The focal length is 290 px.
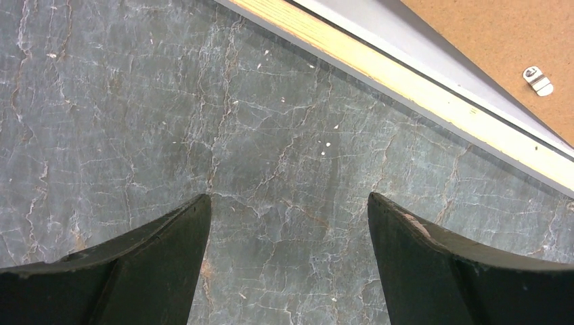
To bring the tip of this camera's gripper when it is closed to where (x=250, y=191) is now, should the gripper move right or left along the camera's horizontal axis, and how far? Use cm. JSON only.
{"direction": "left", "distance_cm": 2.8}

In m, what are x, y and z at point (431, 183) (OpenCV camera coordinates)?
(0.102, 0.015, 0.213)

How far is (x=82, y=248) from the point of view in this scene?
22.9 cm

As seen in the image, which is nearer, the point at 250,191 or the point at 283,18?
the point at 283,18

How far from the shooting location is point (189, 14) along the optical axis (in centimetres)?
20.1

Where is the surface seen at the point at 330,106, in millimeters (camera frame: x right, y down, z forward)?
(28, -40, 207)

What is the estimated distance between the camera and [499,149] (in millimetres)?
196

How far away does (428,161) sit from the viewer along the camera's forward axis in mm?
211

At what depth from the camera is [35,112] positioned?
0.703ft

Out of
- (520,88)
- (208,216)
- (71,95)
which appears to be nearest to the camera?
(208,216)

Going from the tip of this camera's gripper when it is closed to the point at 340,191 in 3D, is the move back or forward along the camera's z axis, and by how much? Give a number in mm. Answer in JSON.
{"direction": "forward", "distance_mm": 67}

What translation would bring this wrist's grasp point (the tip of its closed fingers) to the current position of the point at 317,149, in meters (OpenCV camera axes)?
(0.021, -0.028, 0.063)

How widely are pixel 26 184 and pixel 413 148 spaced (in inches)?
11.52

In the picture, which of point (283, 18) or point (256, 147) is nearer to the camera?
point (283, 18)

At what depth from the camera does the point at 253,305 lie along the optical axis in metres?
0.23

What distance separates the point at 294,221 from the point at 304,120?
0.249ft

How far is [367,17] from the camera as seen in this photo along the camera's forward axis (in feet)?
0.65

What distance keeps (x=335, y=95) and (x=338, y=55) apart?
2.7 cm

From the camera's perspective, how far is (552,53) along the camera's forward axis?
18.5 centimetres

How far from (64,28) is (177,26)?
0.08m

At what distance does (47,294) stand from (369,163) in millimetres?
192

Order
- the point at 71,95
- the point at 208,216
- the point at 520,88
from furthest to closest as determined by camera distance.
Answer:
1. the point at 71,95
2. the point at 520,88
3. the point at 208,216

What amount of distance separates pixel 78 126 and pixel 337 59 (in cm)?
19.4

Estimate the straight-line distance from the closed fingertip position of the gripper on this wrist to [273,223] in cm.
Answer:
7.7

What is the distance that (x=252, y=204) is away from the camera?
0.720 feet

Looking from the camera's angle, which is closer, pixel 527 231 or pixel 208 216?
pixel 208 216

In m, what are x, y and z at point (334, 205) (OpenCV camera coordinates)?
(0.032, 0.031, 0.218)
